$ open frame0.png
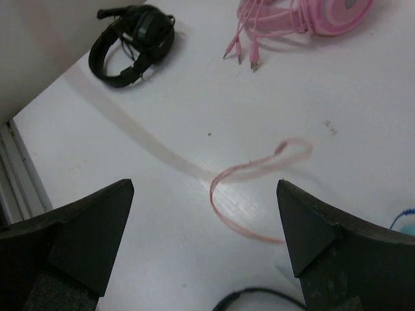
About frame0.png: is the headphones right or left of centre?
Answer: Left.
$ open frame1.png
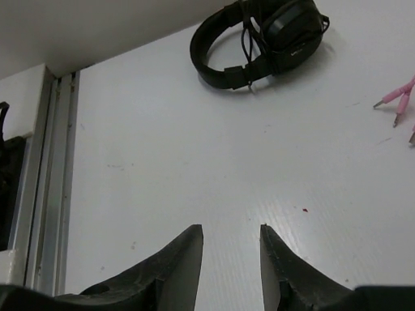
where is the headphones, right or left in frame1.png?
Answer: Right.
